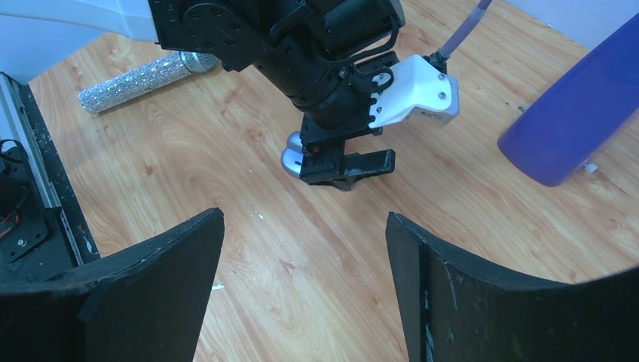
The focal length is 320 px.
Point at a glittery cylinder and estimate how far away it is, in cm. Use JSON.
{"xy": [136, 79], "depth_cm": 51.4}
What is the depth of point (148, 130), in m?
0.516
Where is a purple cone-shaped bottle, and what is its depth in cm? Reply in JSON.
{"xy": [572, 121], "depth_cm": 31.1}
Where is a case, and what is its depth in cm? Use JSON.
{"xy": [292, 151], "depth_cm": 42.4}
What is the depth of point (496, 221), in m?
0.377
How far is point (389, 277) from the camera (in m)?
0.373
